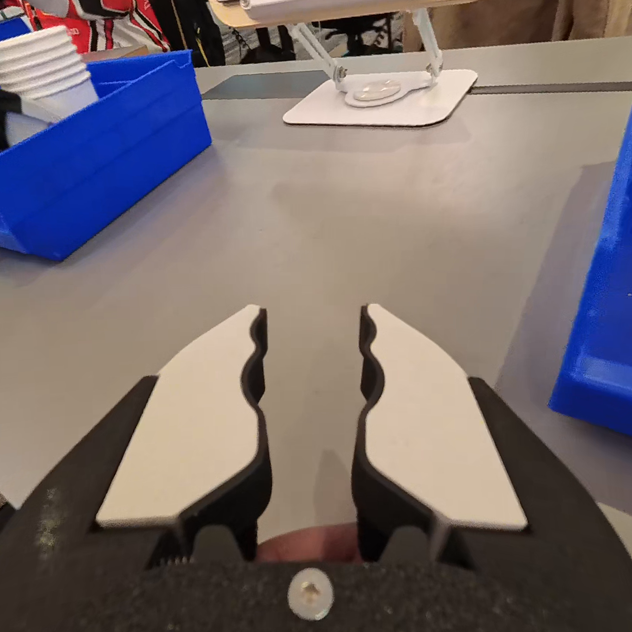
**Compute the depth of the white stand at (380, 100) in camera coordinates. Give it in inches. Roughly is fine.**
19in

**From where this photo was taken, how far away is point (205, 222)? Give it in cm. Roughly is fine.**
38cm

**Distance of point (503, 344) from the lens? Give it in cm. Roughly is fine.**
21cm

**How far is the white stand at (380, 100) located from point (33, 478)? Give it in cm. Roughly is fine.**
52cm

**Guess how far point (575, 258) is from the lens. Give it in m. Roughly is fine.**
0.25m

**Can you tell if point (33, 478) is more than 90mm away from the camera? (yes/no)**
yes

